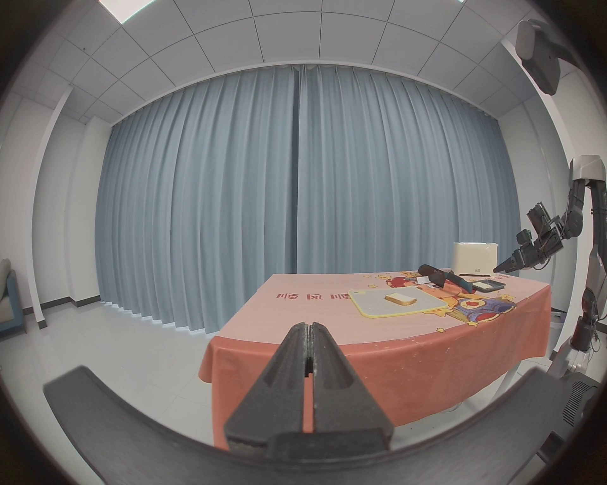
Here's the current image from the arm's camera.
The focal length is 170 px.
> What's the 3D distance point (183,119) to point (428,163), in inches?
About 103.3 in, straight-line.
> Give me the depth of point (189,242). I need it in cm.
It's roughly 135.2 cm from the lens.
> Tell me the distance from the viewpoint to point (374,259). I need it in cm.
That's 127.8 cm.
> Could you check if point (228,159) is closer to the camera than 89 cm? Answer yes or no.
No
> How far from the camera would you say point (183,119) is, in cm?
Around 133.2 cm.
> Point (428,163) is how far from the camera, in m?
Around 1.235 m.
